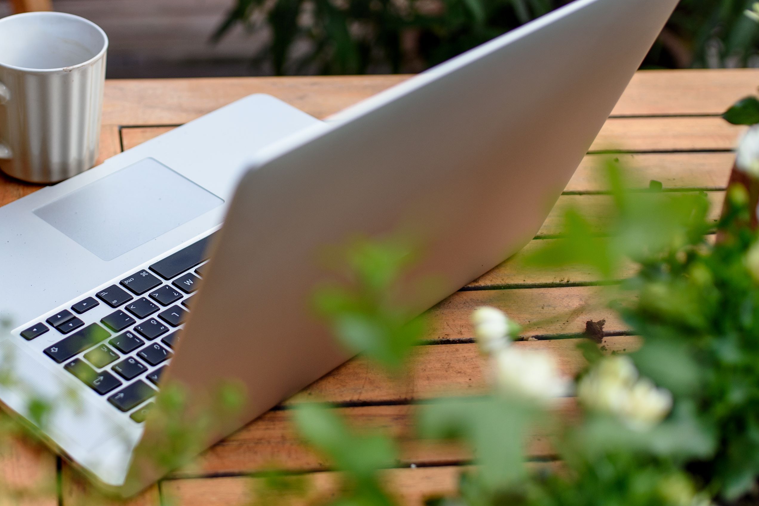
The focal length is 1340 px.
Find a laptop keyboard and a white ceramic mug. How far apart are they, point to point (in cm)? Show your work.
Laptop keyboard: at (123, 330), depth ≈ 75.3 cm
White ceramic mug: at (39, 95), depth ≈ 84.0 cm
Offset across the image ≈ 15.5 cm
Depth offset = 84.0 - 75.3 = 8.7 cm
Straight-line distance = sqrt(offset across the image^2 + depth offset^2) = sqrt(15.5^2 + 8.7^2) = 17.8 cm
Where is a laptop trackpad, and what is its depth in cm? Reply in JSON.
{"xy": [128, 208], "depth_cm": 86.4}
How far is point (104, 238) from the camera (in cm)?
83.4
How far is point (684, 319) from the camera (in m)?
0.598
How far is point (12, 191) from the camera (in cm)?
88.0
